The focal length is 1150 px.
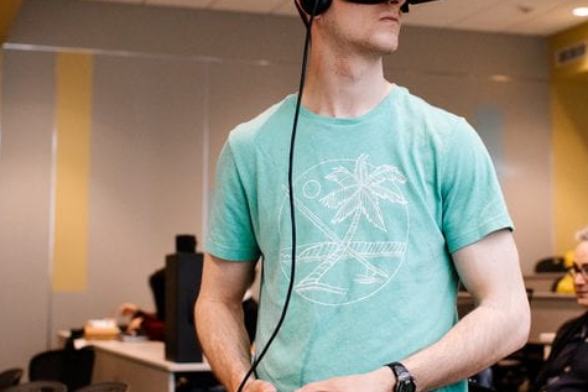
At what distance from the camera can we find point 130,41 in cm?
1029

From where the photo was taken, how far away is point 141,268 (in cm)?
1012

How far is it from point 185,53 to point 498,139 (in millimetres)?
3189

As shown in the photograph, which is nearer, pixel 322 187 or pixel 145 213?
pixel 322 187

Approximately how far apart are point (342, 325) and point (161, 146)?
8930mm

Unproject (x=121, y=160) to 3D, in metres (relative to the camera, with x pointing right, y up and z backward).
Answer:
(-1.49, 0.32, -10.16)

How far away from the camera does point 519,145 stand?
11.3 metres

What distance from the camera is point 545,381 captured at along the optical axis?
3.82 metres

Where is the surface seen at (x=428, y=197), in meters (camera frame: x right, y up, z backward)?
(0.17, 0.00, -1.49)

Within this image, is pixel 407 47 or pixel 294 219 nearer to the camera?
pixel 294 219

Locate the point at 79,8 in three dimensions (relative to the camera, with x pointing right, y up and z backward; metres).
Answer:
(-1.87, 1.65, -10.14)

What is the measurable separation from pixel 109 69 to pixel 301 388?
9.06m

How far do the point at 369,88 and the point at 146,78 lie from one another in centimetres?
889

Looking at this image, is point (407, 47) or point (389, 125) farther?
point (407, 47)

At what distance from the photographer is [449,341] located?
141 centimetres

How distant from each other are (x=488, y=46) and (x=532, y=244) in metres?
2.01

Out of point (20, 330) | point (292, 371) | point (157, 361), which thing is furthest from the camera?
point (20, 330)

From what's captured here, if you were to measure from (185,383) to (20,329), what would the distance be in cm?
374

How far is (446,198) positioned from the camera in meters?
1.50

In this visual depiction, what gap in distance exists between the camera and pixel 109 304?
997 cm

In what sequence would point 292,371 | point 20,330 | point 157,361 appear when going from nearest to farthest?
point 292,371, point 157,361, point 20,330

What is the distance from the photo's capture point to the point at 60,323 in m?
9.84

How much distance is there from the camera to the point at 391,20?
150cm
